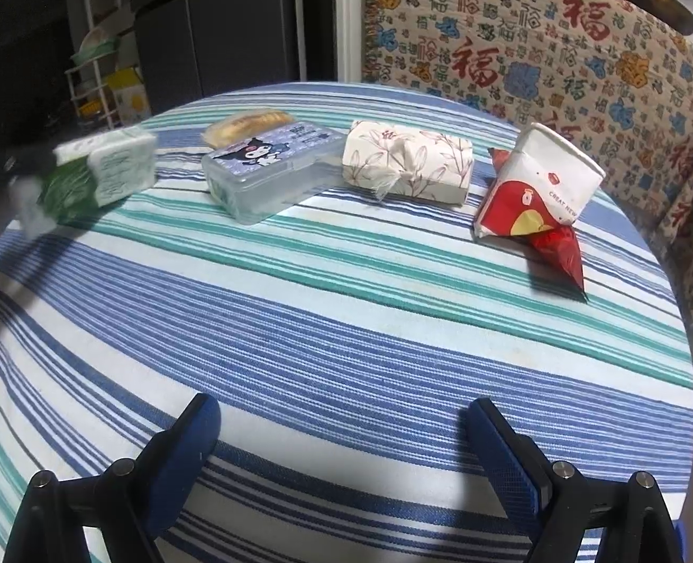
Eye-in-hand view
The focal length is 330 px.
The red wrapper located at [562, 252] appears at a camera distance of 15.2 cm.
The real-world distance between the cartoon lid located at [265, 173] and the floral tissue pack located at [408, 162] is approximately 8.5 cm.
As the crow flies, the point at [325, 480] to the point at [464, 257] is 13.5 cm.
